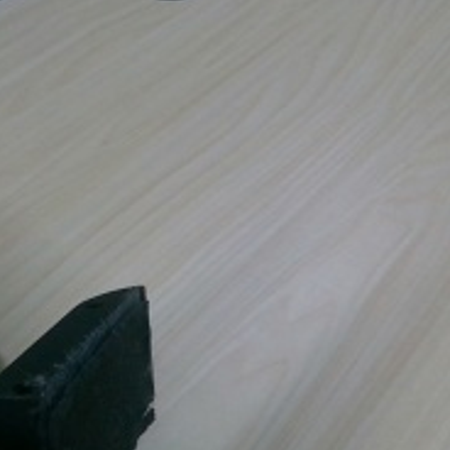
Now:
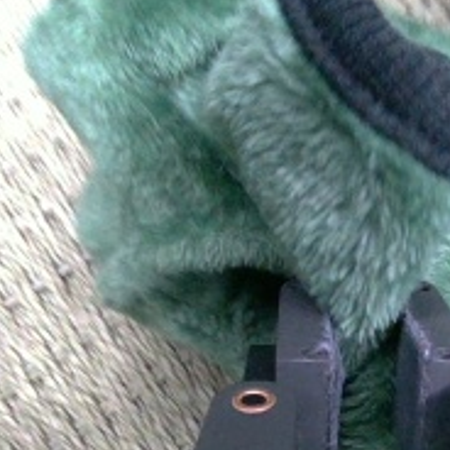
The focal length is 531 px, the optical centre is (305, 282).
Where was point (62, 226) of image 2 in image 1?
out of view
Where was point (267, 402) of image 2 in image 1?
on the gripper
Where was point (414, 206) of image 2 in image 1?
out of view
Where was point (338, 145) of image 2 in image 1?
out of view
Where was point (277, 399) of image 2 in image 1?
on the gripper
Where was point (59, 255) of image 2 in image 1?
out of view
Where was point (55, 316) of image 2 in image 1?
out of view
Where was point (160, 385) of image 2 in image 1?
out of view
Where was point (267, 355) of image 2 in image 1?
on the gripper
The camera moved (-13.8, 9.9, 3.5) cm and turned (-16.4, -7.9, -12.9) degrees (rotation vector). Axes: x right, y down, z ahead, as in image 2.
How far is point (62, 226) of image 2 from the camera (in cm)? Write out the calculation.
Same point in image 1: out of view, so can't triangulate
Estimated depth ~ 19.9 cm
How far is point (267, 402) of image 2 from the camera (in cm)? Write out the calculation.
Same point in image 1: it moves with the camera, so can't triangulate
Estimated depth ~ 7.2 cm
